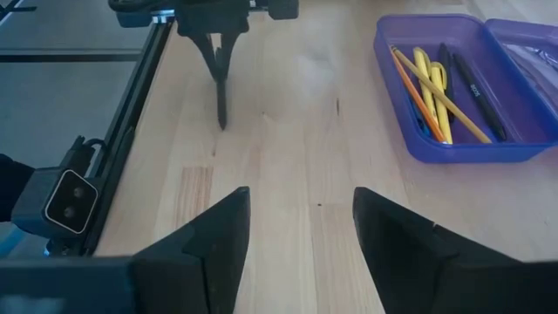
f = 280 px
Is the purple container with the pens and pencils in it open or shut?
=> Open, with its contents visible
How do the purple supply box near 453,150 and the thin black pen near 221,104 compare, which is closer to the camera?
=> The closer one is the purple supply box.
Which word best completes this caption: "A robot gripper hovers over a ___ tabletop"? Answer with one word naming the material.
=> Wooden
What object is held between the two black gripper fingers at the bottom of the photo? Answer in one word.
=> Nothing
